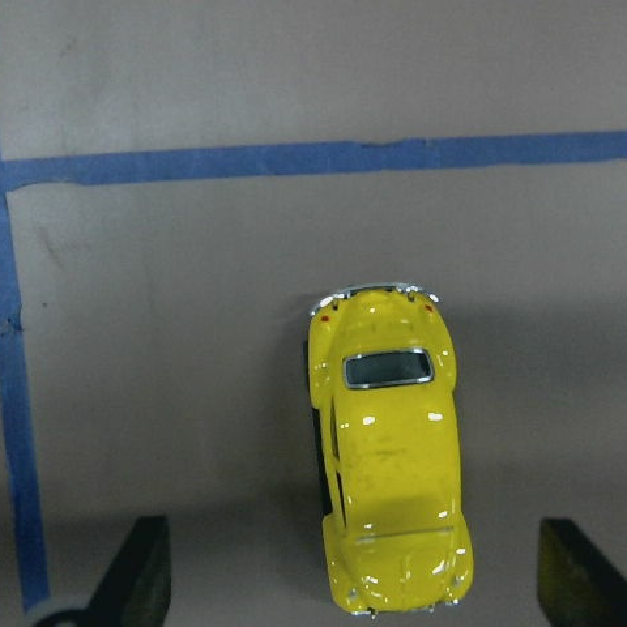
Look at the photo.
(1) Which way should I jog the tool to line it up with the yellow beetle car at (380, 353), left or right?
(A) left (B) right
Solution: (B)
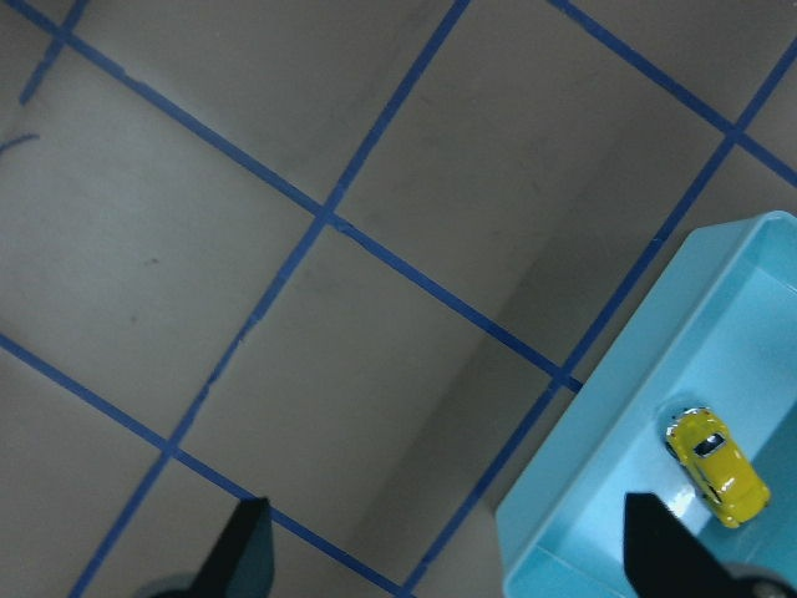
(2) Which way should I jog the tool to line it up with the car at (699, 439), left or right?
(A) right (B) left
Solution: (A)
